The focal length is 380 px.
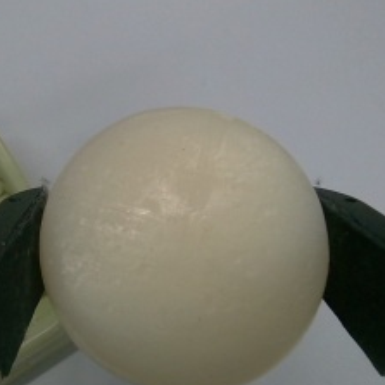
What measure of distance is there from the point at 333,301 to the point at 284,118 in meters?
0.168

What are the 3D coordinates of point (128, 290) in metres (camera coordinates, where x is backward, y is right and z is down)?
(-0.071, -0.012, 0.019)

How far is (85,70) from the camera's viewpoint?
0.771 feet

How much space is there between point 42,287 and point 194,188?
0.043 meters

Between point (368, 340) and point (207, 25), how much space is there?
9.60 inches

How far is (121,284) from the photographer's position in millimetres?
71

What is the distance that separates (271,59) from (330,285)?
8.16 inches

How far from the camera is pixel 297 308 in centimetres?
7.9

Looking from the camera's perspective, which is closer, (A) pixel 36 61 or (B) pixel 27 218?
(B) pixel 27 218

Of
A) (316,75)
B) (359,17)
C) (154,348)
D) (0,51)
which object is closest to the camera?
(154,348)

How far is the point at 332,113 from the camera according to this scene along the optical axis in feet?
0.823

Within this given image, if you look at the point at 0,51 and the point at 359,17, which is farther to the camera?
the point at 359,17

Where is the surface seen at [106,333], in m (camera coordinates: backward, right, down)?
(-0.070, -0.017, 0.027)

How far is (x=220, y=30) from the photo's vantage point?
27.2cm

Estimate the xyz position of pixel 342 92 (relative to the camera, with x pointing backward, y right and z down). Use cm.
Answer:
(-26.1, 9.6, -6.6)

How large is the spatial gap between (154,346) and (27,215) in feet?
0.128

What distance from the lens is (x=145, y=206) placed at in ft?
0.241

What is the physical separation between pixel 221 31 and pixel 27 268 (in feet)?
0.793

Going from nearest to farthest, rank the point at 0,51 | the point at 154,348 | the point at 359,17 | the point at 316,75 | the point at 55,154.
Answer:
the point at 154,348
the point at 55,154
the point at 0,51
the point at 316,75
the point at 359,17

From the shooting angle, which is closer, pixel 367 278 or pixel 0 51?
pixel 367 278

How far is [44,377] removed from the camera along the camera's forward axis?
0.153 m

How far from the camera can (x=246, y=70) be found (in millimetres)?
257

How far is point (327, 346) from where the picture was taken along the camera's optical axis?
0.182 m
